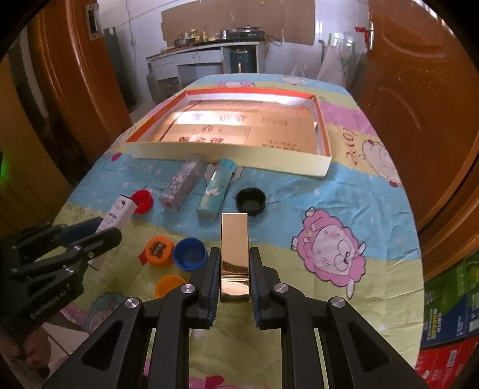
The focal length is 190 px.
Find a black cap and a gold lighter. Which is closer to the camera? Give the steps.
Black cap: at (250, 199), depth ≈ 19.1 cm
Gold lighter: at (235, 243), depth ≈ 11.4 cm
Comparison: 11.4 < 19.1
Closer to the camera: gold lighter
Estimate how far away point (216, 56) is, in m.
1.282
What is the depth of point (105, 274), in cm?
15.4
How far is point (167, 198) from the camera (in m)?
0.188
